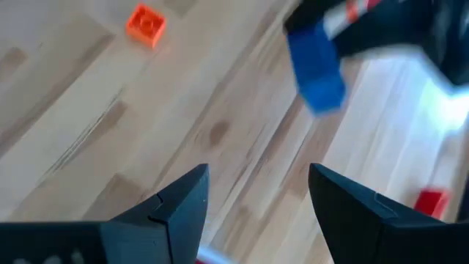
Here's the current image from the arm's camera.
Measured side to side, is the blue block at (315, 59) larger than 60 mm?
no
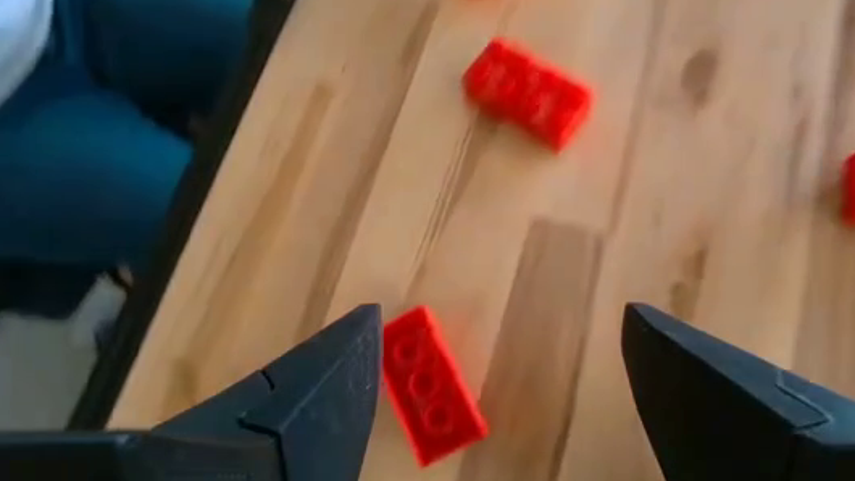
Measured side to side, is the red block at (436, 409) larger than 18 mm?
yes
